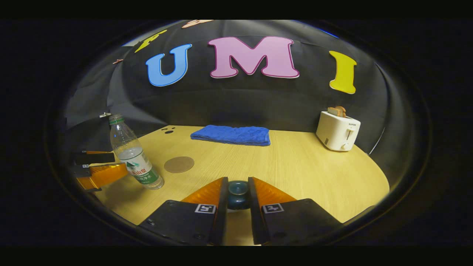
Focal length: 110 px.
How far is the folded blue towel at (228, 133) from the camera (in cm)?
48.3
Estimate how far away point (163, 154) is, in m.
0.356
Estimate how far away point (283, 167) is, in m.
0.295
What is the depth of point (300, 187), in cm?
21.3
